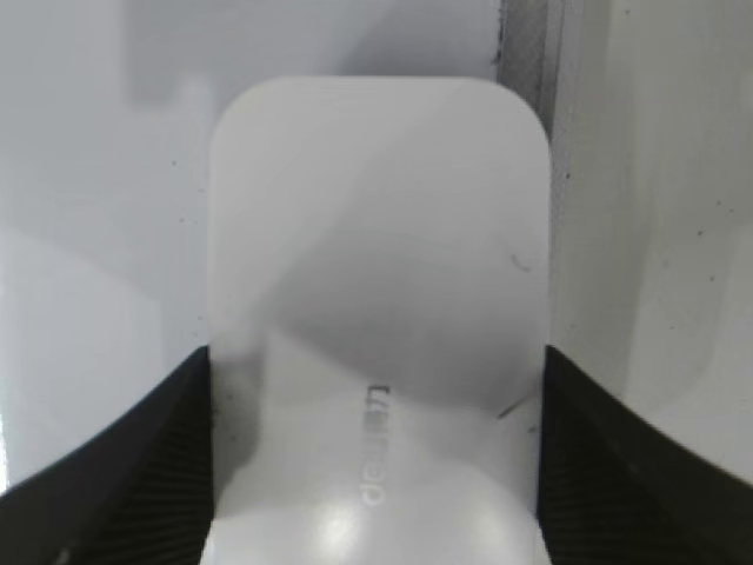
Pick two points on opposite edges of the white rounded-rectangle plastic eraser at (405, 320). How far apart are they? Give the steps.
True size ~ 6.0 cm
Opposite edges: (211, 320), (548, 320)
Size in pixels = 548 - 211 = 337 px
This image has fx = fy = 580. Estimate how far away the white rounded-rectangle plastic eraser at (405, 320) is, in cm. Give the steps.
Distance from the camera = focal length * true size / size in pixels = 580 * 6.0 / 337 = 10.3 cm
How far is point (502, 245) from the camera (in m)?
0.10
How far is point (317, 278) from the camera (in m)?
0.10
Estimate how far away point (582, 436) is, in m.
0.09
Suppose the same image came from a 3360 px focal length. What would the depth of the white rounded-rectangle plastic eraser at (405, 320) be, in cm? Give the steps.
Distance from the camera = focal length * true size / size in pixels = 3360 * 6.0 / 337 = 59.8 cm
